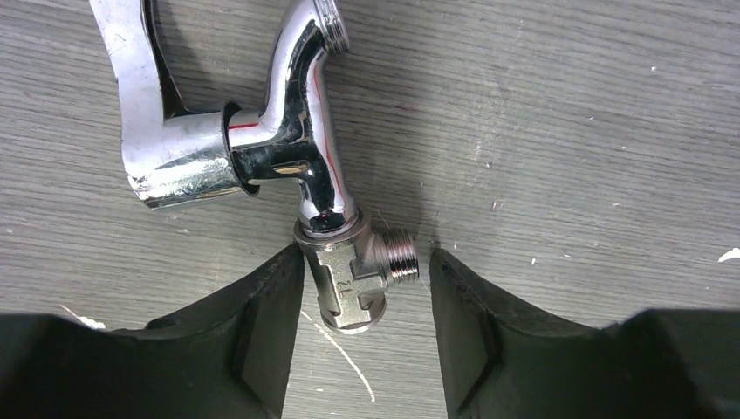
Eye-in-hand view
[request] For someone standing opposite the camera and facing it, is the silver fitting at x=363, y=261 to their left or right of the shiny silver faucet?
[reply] left
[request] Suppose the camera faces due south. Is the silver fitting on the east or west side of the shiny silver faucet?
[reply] west
